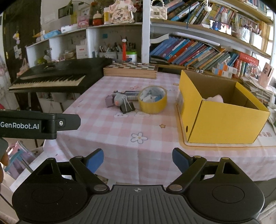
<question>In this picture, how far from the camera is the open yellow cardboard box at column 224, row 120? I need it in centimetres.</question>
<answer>About 23.7 centimetres.</answer>
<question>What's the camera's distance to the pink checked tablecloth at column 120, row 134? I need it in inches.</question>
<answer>Close to 12.2 inches.</answer>
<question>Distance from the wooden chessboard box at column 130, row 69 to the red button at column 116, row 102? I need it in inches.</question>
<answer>The distance is about 12.0 inches.</answer>
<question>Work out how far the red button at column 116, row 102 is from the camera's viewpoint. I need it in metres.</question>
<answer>Looks like 0.382 metres.</answer>
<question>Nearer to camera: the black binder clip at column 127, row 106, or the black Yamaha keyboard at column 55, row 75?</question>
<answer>Should be the black binder clip.</answer>
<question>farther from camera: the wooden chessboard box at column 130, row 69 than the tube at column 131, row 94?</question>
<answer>Yes</answer>
